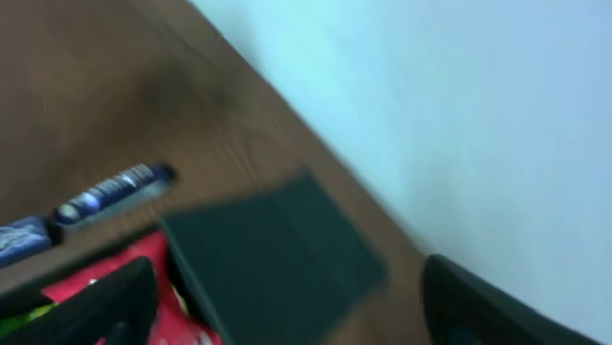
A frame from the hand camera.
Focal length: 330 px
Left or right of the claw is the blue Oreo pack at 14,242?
left

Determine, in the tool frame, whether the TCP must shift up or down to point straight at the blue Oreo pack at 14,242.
down

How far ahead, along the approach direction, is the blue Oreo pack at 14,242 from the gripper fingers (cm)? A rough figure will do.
22

